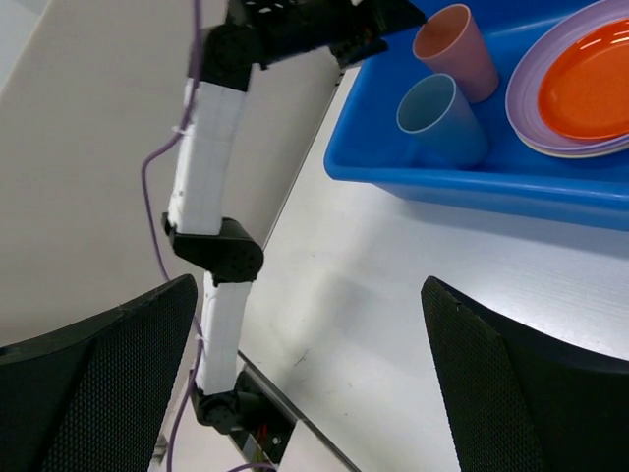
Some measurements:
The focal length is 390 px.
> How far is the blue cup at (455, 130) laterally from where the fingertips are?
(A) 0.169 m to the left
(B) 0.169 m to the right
B
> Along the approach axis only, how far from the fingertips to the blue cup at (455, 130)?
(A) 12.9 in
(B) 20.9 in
A
